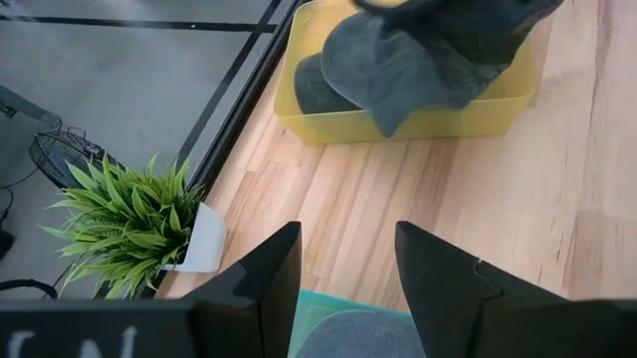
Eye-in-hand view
finger-to-yellow bin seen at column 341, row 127 gap (centimeters) ... 26.6
finger-to-white pot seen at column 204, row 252 gap (centimeters) ... 26.3
finger-to-small potted plant gap (centimeters) ... 23.1
